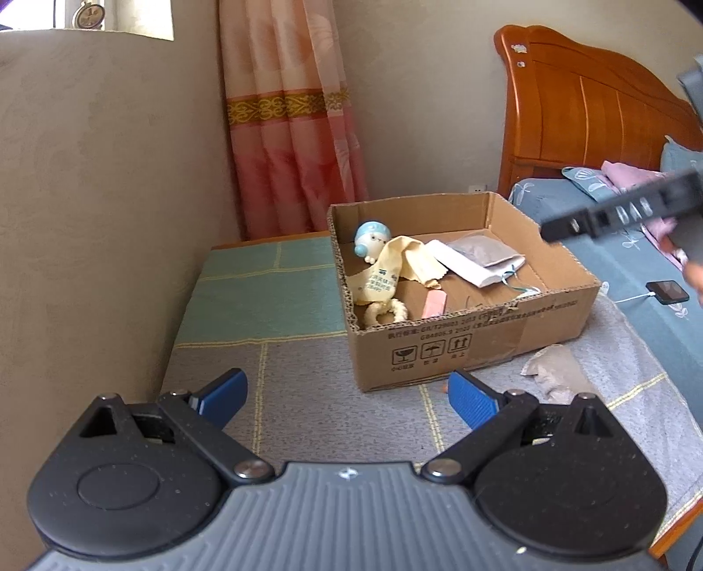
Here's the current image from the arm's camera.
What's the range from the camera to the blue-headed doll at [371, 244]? About 15.3 in
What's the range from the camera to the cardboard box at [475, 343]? About 10.3 in
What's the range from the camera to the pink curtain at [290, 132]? About 27.0 in
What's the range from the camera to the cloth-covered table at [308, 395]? About 11.0 in
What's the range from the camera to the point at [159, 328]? About 12.9 in
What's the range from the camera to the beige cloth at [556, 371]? About 9.8 in
